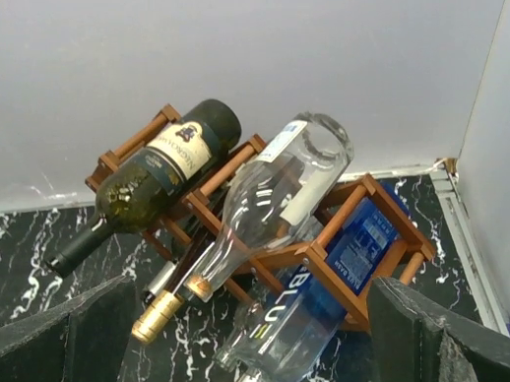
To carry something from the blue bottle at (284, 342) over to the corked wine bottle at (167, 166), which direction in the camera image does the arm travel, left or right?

Left

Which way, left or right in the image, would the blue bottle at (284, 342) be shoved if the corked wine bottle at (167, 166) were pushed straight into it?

Right

